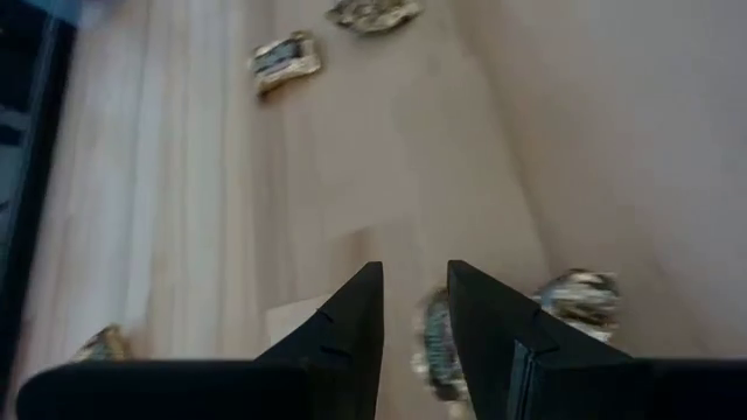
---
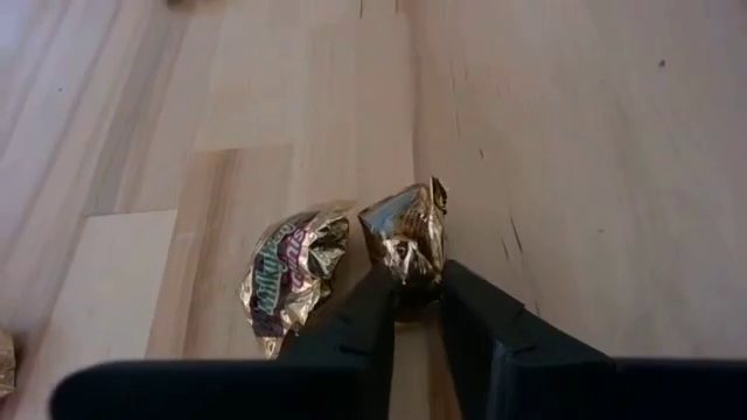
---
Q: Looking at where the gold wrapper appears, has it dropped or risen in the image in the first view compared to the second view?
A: Risen.
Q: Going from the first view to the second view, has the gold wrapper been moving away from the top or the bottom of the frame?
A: The top.
